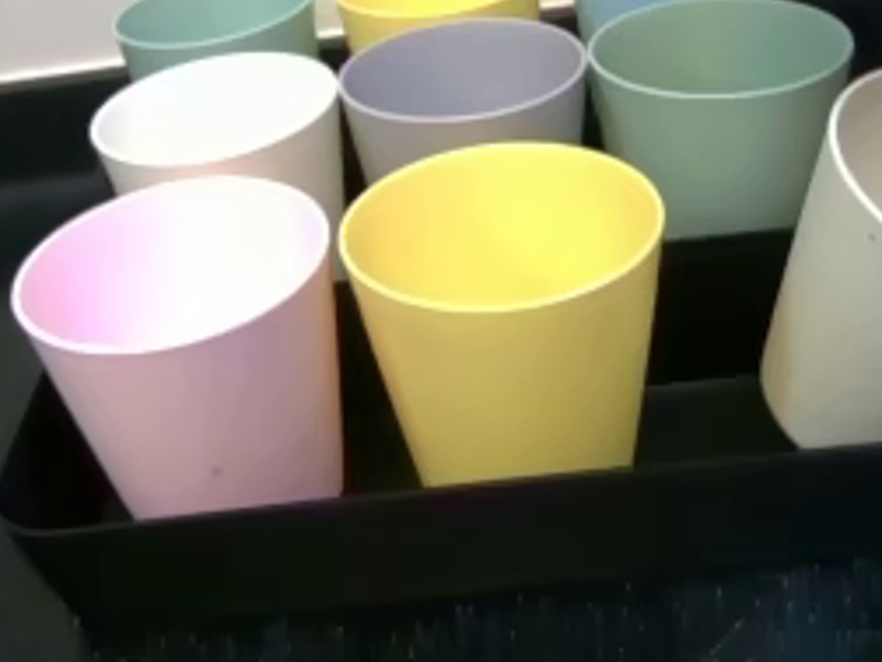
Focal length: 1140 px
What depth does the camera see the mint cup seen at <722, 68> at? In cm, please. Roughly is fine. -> Around 36 centimeters
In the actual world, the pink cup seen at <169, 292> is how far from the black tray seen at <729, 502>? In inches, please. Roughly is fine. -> Around 6 inches
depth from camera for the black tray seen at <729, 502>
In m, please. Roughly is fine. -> Around 0.26 meters
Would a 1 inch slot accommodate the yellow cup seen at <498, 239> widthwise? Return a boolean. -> False
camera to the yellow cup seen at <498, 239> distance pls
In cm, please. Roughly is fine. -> Around 30 centimeters
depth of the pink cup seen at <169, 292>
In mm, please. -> Around 299 millimeters
